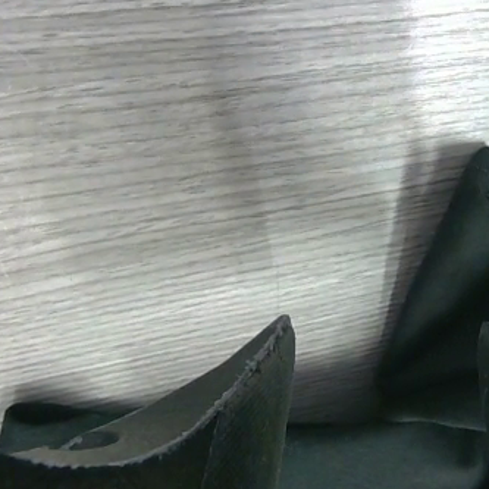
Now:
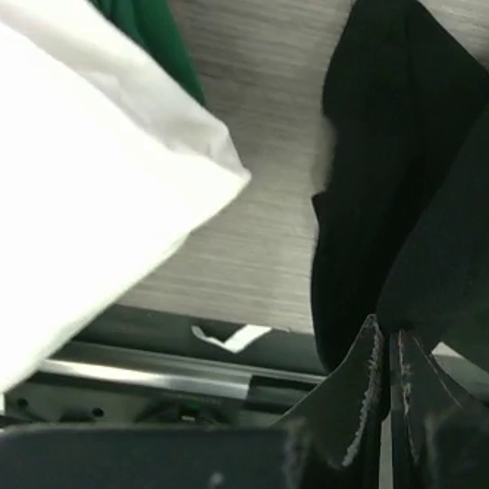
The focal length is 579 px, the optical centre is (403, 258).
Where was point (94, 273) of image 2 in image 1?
out of view
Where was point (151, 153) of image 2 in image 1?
out of view
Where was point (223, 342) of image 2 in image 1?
out of view
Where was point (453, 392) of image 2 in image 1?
on the gripper
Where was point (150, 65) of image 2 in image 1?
out of view
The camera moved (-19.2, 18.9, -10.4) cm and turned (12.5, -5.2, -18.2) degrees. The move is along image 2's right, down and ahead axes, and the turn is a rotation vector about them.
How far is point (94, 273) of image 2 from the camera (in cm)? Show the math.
Same point in image 1: out of view, so can't triangulate
Depth by eye ≈ 21.9 cm
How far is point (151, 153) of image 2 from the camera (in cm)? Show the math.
Same point in image 1: out of view, so can't triangulate
Depth by eye ≈ 19.5 cm
